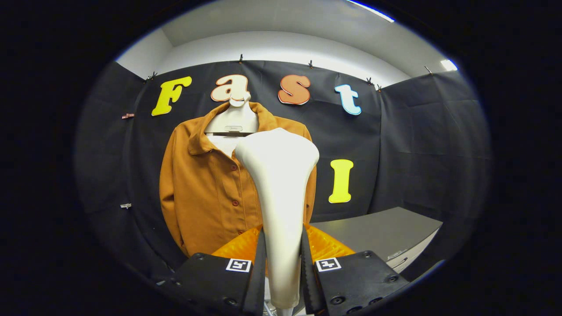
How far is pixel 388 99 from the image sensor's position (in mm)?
855

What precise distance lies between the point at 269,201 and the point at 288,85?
878mm

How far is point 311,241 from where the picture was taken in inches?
3.87

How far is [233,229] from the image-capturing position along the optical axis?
31.0 cm

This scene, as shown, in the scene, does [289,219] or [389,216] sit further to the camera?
[389,216]

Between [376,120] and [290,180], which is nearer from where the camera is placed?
[290,180]

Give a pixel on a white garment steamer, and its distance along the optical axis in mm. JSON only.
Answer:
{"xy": [280, 197], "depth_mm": 113}

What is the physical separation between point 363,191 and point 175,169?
105.6 centimetres

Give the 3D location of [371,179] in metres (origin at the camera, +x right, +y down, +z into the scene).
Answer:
(0.638, 0.128, 0.907)

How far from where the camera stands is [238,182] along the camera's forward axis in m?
0.319

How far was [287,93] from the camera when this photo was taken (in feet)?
2.507

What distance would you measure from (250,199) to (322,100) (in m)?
0.810

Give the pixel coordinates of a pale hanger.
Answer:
(232, 120)

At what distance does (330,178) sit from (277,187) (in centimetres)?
79.1

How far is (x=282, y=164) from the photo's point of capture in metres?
0.121

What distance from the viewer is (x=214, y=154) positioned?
30.6 cm

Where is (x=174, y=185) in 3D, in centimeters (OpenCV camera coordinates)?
(-28.0, 6.3, 28.4)

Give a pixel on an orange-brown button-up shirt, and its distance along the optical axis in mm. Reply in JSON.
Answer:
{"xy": [206, 188], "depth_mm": 307}

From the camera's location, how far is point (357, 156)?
0.876 m
